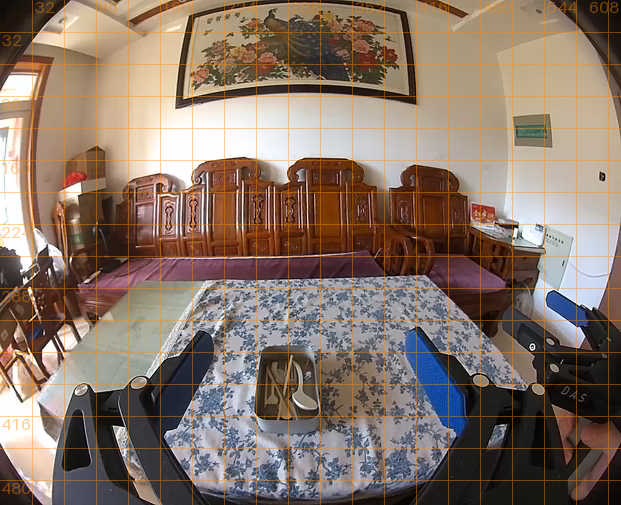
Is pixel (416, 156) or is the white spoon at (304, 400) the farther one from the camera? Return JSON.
{"result": "pixel (416, 156)"}

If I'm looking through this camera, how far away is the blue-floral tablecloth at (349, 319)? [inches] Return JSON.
{"result_in": 28.9}

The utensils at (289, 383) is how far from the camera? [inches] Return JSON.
{"result_in": 19.0}

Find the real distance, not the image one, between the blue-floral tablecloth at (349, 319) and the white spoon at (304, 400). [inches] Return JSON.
{"result_in": 14.0}

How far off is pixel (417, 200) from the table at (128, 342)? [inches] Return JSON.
{"result_in": 72.5}

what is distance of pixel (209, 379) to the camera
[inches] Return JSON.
{"result_in": 19.2}

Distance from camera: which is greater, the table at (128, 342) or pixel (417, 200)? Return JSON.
{"result": "pixel (417, 200)"}

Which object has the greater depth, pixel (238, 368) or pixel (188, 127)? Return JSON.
{"result": "pixel (188, 127)"}

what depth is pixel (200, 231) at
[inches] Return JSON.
{"result_in": 62.1}

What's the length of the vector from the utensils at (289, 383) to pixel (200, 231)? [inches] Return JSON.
{"result_in": 55.8}

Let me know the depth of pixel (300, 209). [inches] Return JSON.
{"result_in": 62.3}

